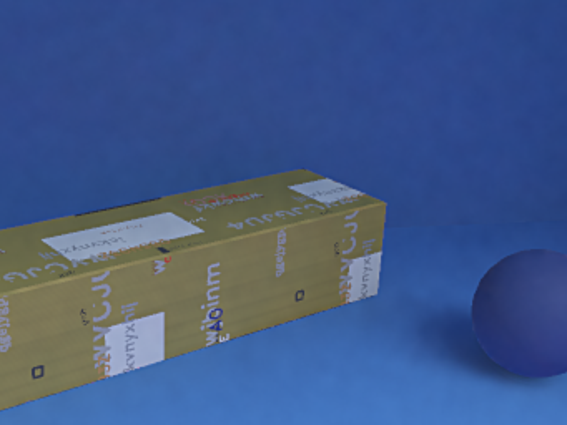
[request] what is distance of the box at (49, 306) to the camera
[reply] About 10.8 in
[request] From this vantage point, how far off is the ball at (539, 312)?
[reply] About 11.5 in
[request] Given 8 in, is the spot at pixel (464, 339) nearer the camera than that? (Y/N)
[reply] N
